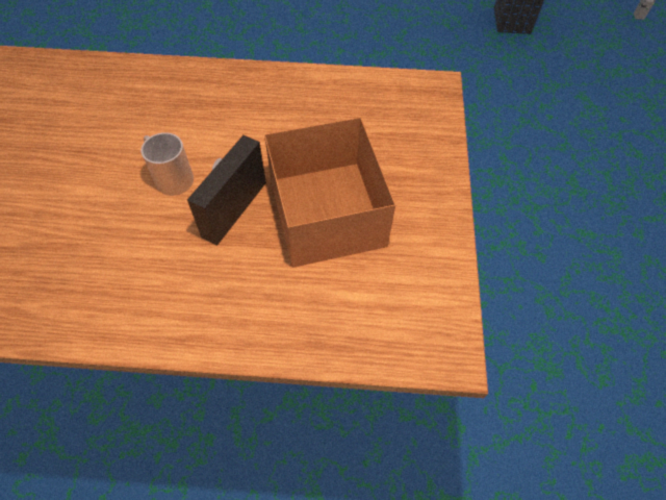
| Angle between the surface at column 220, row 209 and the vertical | 0 degrees |
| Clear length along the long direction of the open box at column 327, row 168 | 8.0 inches |
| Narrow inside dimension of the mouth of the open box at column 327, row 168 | 6.9 inches |
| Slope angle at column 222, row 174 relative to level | 0 degrees |
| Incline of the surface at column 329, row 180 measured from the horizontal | 0 degrees |
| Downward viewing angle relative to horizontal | 59 degrees |
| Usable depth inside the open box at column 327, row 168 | 5.0 inches |
